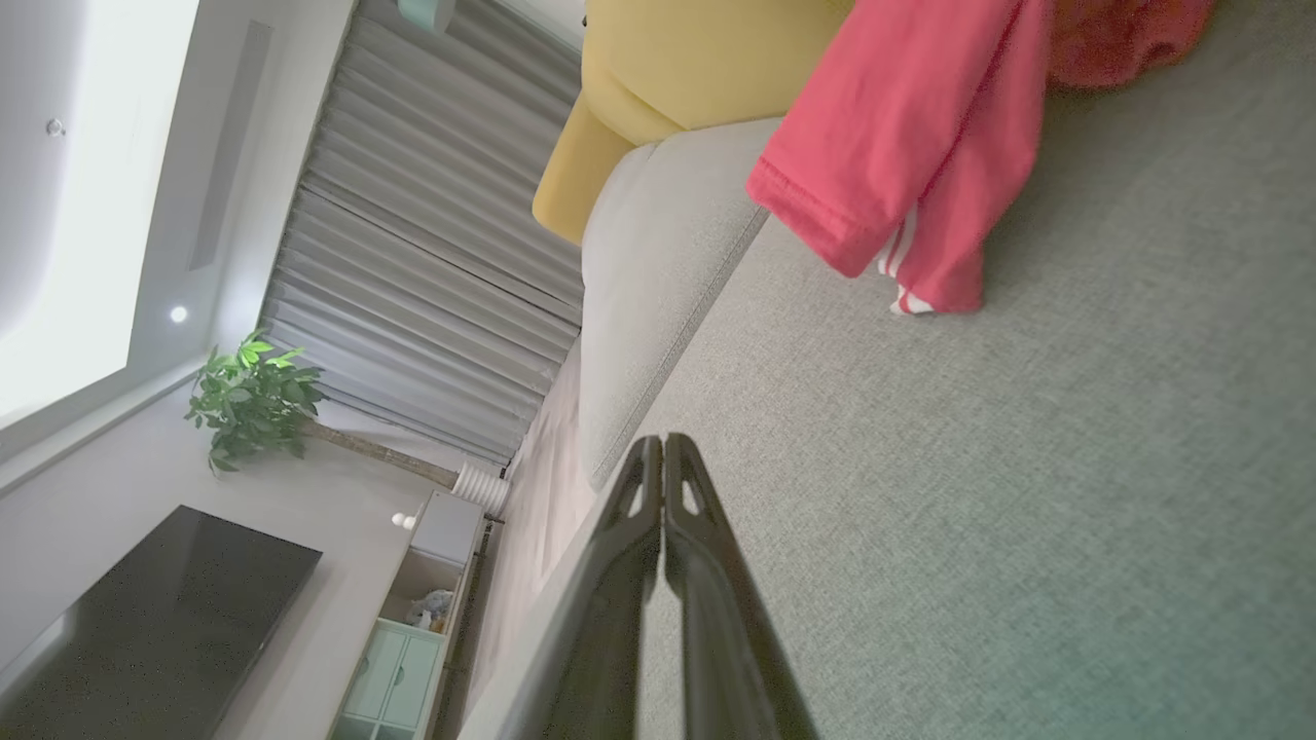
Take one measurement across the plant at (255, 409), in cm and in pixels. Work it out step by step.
Physical span ~ 64.9 cm
Edges: (242, 343), (263, 449)
Span in pixels = sqrt((263 - 242)**2 + (449 - 343)**2) = 108 px
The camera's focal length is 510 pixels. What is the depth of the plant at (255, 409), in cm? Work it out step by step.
Distance = focal length * physical span / span in pixels = 510 * 64.9 / 108 = 306.5 cm
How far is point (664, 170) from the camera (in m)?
1.055
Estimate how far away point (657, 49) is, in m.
0.857
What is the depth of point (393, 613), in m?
2.660
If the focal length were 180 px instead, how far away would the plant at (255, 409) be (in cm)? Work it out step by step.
Distance = focal length * physical span / span in pixels = 180 * 64.9 / 108 = 108.2 cm
